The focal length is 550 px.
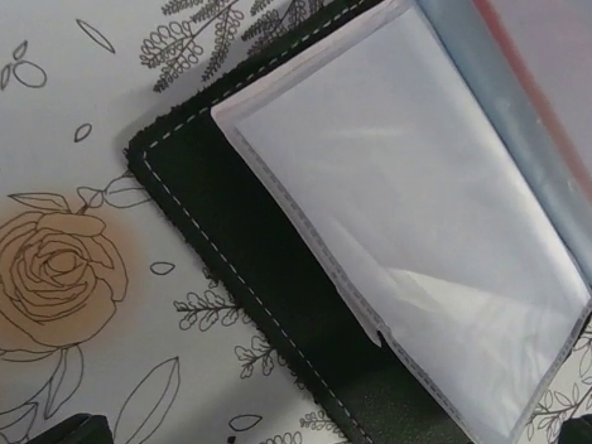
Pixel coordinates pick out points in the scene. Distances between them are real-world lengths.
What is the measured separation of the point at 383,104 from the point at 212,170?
0.039 metres

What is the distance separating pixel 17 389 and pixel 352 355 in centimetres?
6.7

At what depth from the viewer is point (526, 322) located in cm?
12.6

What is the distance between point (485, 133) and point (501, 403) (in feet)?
0.204

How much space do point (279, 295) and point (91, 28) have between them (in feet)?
0.212

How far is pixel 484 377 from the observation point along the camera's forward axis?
11.5 cm

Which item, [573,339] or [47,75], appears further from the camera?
[573,339]

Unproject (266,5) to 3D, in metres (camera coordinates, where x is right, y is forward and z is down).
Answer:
(-0.006, 0.124, -0.048)

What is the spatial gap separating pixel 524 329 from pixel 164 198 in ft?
0.283

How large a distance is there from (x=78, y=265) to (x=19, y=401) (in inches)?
1.05

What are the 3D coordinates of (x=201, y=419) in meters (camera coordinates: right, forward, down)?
(-0.019, 0.112, 0.041)

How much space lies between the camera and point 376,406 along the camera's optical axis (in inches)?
4.84

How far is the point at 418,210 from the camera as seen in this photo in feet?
0.380

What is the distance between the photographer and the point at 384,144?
0.377ft

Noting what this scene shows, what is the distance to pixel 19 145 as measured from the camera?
0.104 m

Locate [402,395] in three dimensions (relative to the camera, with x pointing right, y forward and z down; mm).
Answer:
(25, 125, 41)

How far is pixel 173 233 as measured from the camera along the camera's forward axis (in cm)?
11.3

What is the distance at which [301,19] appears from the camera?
127 millimetres

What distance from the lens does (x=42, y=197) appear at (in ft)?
0.342

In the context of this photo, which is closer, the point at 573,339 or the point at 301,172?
the point at 301,172
